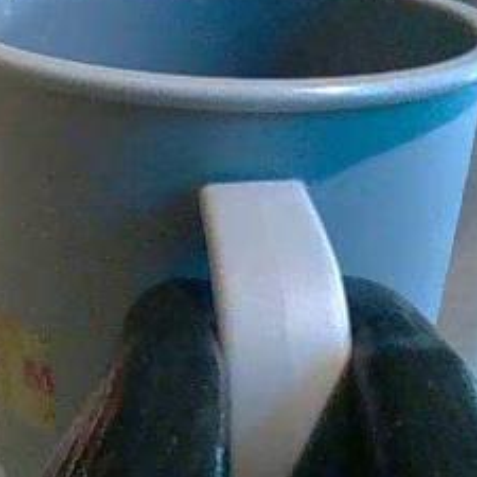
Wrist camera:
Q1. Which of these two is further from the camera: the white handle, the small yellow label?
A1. My answer is the small yellow label.

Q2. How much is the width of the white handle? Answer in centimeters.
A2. Somewhere near 1.1 centimeters.

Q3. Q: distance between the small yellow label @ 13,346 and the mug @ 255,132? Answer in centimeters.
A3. The distance is about 5.5 centimeters.

